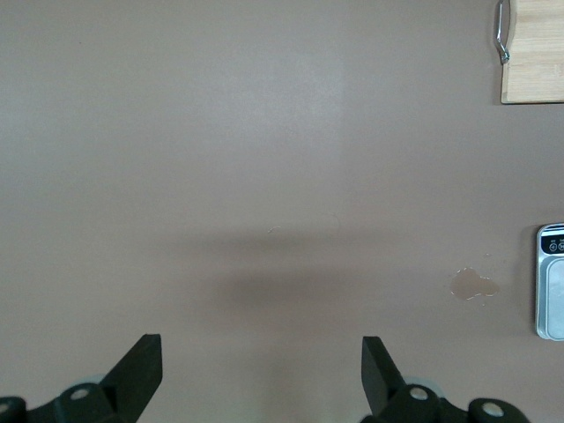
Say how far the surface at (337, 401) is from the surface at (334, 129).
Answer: 493 mm.
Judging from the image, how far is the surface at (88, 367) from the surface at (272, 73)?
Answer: 618 mm.
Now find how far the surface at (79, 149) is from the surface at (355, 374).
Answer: 622 mm.
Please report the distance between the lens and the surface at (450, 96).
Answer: 544 mm.
